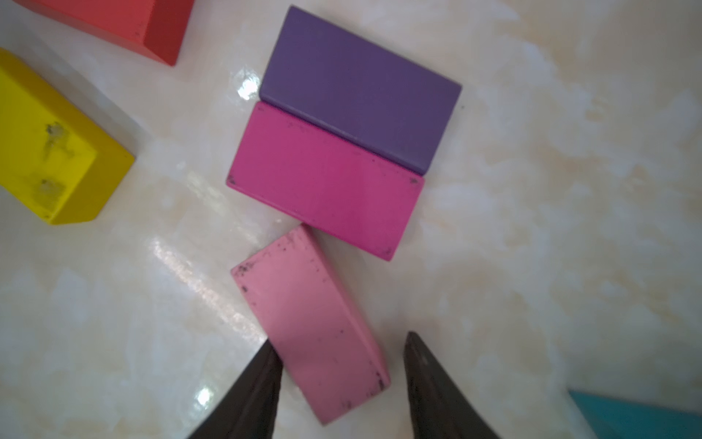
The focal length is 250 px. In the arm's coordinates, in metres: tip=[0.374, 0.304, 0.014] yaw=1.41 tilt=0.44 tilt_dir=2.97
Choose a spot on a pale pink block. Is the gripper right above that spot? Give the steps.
Pale pink block: pixel (308, 315)
Spot straight below the gripper: (344, 350)
Offset right in the image ≈ -0.012 m
Offset up in the image ≈ 0.018 m
Image right, in the arm's axes = (cos(yaw), sin(yaw)) = (cos(1.41), sin(1.41)) = (0.160, 0.987)
Image up, in the arm's axes = (-sin(yaw), cos(yaw)) = (-0.987, 0.160)
Move = offset right × image right + offset up × image up = -0.012 × (0.160, 0.987) + 0.018 × (-0.987, 0.160) = (-0.020, -0.009) m
New position = tip + move = (0.374, 0.304) + (-0.020, -0.009) = (0.354, 0.295) m
Length of the move = √((-0.020)² + (-0.009)²) = 0.022 m
Lined up (within 0.02 m)? 0.022 ≥ 0.02, so no
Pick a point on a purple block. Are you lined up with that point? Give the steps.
Purple block: pixel (361, 87)
Spot straight below the gripper: (344, 350)
Offset right in the image ≈ 0.005 m
Offset up in the image ≈ 0.088 m
Image right, in the arm's axes = (cos(yaw), sin(yaw)) = (cos(1.41), sin(1.41)) = (0.160, 0.987)
Image up, in the arm's axes = (-sin(yaw), cos(yaw)) = (-0.987, 0.160)
Move = offset right × image right + offset up × image up = 0.005 × (0.160, 0.987) + 0.088 × (-0.987, 0.160) = (-0.086, 0.019) m
New position = tip + move = (0.374, 0.304) + (-0.086, 0.019) = (0.288, 0.323) m
Length of the move = √((-0.086)² + 0.019²) = 0.088 m
Lined up (within 0.02 m)? 0.088 ≥ 0.02, so no
